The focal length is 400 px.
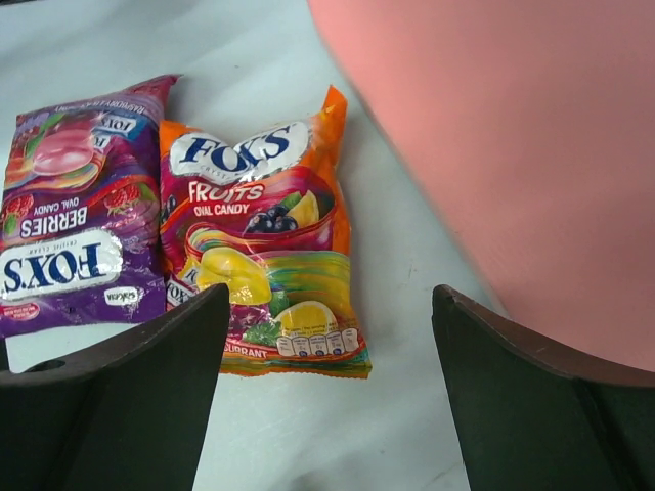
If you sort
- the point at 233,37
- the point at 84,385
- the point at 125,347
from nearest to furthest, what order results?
the point at 84,385
the point at 125,347
the point at 233,37

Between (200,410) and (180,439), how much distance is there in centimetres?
1.5

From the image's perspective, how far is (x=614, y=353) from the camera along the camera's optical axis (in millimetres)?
167

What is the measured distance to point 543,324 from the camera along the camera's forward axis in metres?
0.18

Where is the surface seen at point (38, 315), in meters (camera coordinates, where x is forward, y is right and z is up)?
(0.247, -0.183, -0.042)

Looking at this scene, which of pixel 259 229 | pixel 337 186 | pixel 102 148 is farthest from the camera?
pixel 102 148

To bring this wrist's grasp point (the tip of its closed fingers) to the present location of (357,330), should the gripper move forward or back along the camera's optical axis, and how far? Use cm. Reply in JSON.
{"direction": "forward", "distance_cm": 5.0}

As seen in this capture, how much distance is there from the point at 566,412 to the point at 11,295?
0.29 meters

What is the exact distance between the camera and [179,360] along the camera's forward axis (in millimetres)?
103

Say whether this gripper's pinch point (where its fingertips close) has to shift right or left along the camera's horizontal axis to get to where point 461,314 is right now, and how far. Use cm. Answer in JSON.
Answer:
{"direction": "right", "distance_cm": 3.8}

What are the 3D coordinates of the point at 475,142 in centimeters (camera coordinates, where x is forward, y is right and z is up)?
(20.5, 7.3, 5.4)

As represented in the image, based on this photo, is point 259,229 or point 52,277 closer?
point 259,229

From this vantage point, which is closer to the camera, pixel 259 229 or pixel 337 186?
pixel 259 229

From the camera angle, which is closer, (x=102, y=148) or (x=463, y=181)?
(x=463, y=181)

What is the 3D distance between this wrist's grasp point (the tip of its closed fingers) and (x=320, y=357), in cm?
6.1

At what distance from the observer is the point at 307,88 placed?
26.6 centimetres

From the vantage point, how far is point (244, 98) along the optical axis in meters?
0.27

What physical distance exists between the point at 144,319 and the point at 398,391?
14.8 cm

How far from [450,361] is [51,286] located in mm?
232

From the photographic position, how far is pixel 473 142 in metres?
0.20

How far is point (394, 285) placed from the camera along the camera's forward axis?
8.68 inches

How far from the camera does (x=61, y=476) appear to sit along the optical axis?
6.4 cm

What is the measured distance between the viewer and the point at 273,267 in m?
0.19

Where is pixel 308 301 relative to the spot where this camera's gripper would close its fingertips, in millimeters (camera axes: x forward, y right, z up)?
(44, -10, -9)

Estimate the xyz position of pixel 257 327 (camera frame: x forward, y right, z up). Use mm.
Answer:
(202, -38, -40)

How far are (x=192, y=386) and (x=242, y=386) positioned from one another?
0.383 ft

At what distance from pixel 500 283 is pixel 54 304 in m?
0.26
